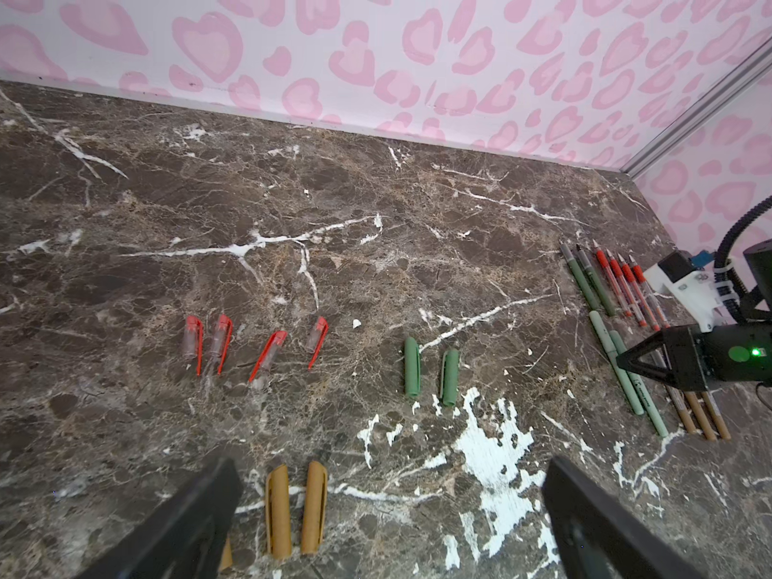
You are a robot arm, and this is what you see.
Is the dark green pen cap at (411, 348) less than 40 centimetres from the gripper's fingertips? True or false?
True.

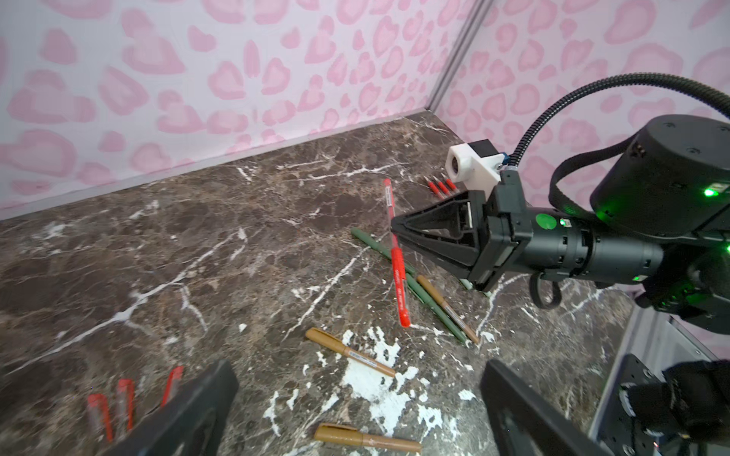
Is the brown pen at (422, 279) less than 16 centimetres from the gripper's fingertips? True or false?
False.

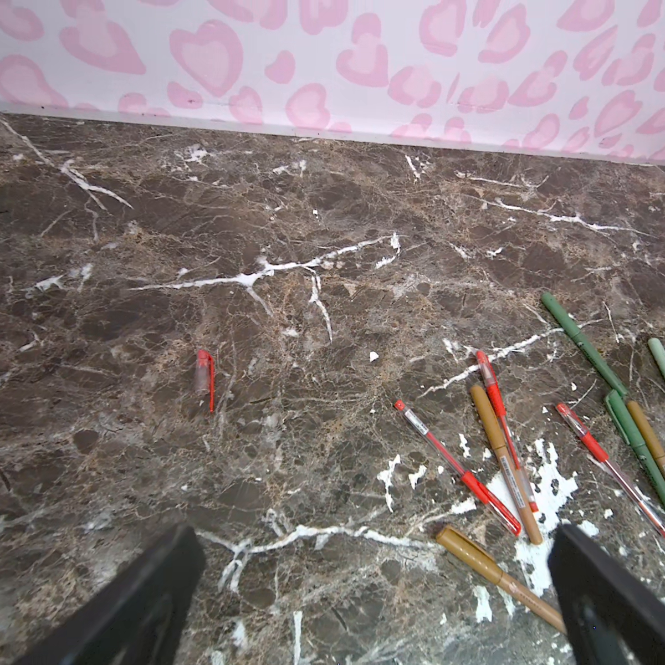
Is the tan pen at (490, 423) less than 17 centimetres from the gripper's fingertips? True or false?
False.

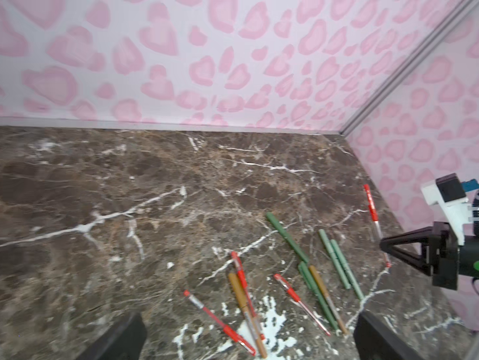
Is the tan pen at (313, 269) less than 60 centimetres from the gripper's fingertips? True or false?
True.

